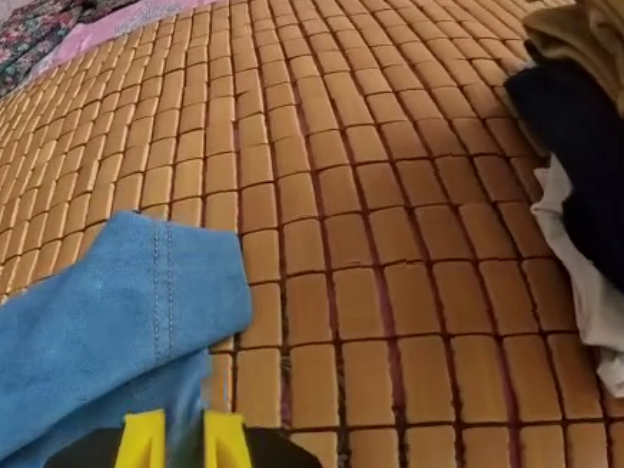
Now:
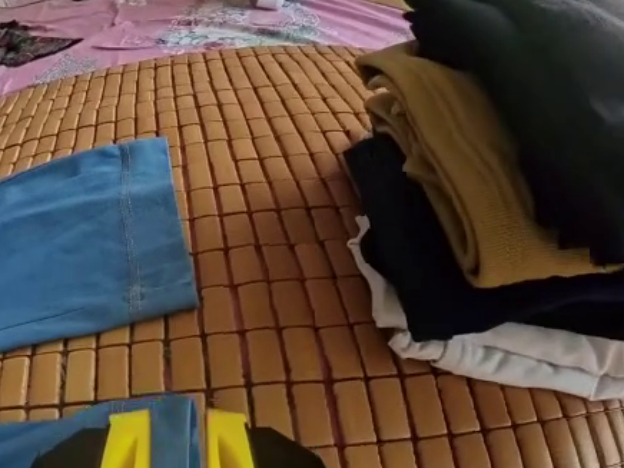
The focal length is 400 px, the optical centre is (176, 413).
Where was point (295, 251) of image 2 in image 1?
[460, 214]
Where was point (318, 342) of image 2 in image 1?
[501, 359]
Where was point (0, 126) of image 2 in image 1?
[79, 84]
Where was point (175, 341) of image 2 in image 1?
[297, 348]
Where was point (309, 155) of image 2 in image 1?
[458, 87]
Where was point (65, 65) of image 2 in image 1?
[146, 12]
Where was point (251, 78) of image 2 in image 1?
[364, 2]
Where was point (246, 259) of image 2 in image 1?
[394, 227]
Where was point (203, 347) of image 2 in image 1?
[337, 357]
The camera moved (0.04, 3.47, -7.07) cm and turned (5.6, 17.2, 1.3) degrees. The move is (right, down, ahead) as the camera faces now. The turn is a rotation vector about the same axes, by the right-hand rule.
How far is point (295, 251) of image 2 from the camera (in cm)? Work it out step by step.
In image 1: (460, 214)
Lens distortion: too large to triangulate
Depth ≈ 27.6 cm
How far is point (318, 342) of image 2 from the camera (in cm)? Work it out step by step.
In image 1: (501, 359)
Lens distortion: too large to triangulate
Depth ≈ 24.5 cm
